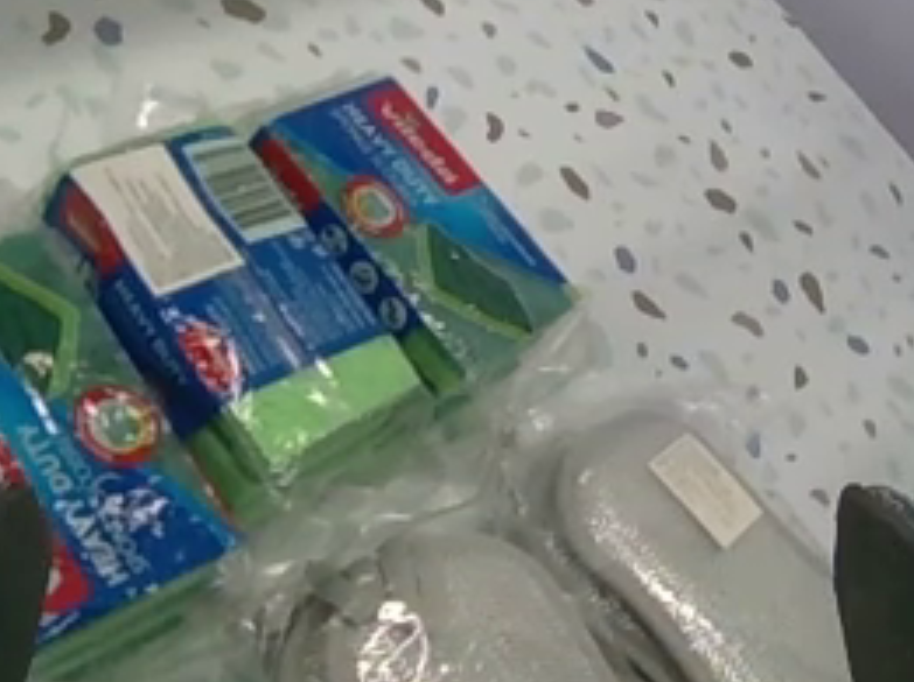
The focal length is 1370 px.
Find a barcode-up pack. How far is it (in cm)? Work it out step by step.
Position in the image: (281, 379)
Edge pixels: (131, 146), (335, 460)
Apparent size = √((335 − 131)² + (460 − 146)²) = 374 px
Real size ≈ 11.9 cm
Distance = focal length × real size / apparent size = 1370 × 11.9 / 374 = 43.6 cm
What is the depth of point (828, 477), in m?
0.632
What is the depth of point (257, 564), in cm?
40.5
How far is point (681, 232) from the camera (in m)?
0.681
